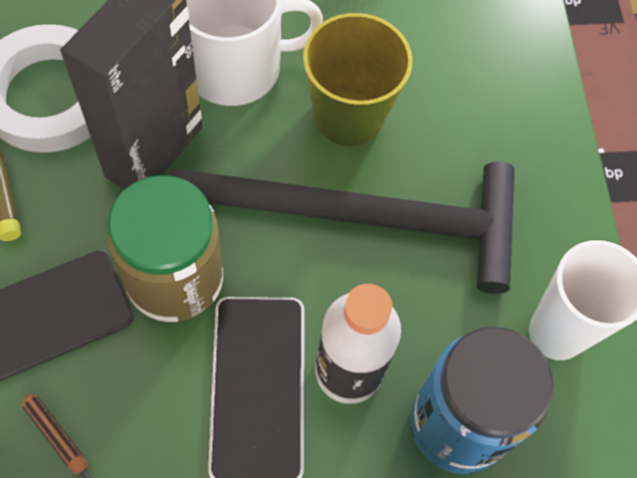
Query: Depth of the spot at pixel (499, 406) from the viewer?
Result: ~572 mm
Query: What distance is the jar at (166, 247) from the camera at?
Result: ~628 mm
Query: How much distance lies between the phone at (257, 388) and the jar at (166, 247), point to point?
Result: ~141 mm
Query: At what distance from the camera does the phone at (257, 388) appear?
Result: ~695 mm
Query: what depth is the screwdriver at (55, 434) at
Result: ~669 mm
